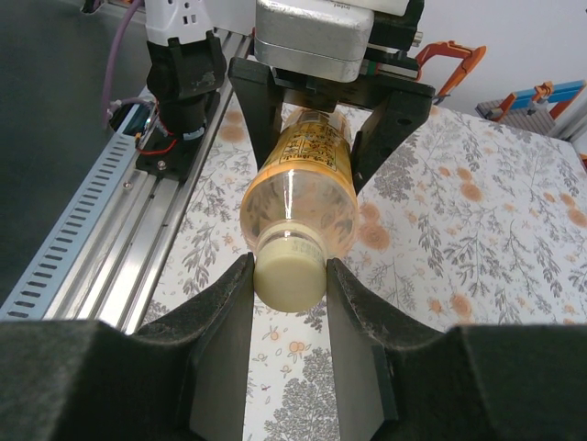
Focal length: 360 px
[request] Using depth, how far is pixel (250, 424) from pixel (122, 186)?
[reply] 12.7 inches.
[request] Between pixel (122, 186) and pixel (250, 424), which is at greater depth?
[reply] Pixel (122, 186).
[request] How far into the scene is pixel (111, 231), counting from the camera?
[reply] 16.7 inches.
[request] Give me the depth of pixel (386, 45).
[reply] 5.3 inches.
